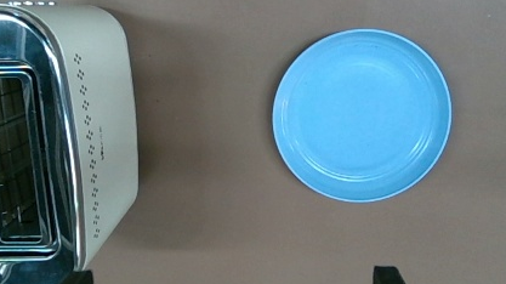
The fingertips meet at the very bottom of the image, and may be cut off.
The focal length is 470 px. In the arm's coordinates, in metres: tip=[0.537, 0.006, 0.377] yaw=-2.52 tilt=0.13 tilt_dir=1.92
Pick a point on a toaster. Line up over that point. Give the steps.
Toaster: pixel (9, 138)
Where the gripper would land: (269, 83)
Offset right in the image: about -0.216 m
Offset up in the image: about -0.015 m
Image right, in the arm's axes = (cos(yaw), sin(yaw)) = (cos(-2.52), sin(-2.52)) = (-0.813, -0.582)
Image up, in the arm's axes = (-sin(yaw), cos(yaw)) = (0.582, -0.813)
Move = offset right * image right + offset up * image up = -0.216 * (-0.813, -0.582) + (-0.015) * (0.582, -0.813) = (0.167, 0.138) m
Target = tip + move = (0.537, 0.006) + (0.167, 0.138) = (0.704, 0.144) m
Distance to move = sqrt(0.167^2 + 0.138^2) = 0.217 m
Lined up before moving (within 0.02 m)? 0.217 >= 0.02, so no
